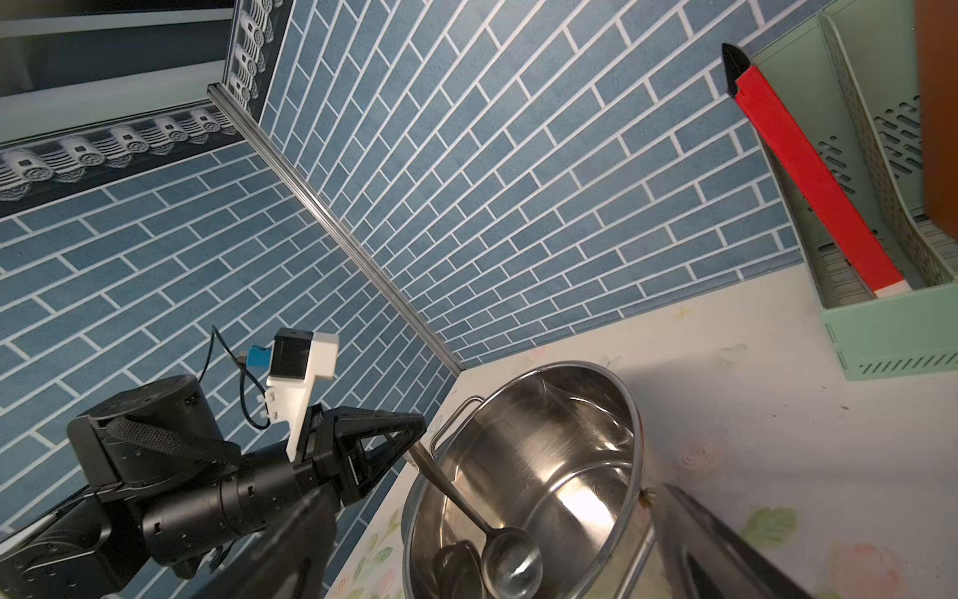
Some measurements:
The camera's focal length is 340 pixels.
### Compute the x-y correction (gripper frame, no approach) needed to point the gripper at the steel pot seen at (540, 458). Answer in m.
right 0.075 m / down 0.286 m

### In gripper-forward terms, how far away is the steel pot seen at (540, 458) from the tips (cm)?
26.6 cm

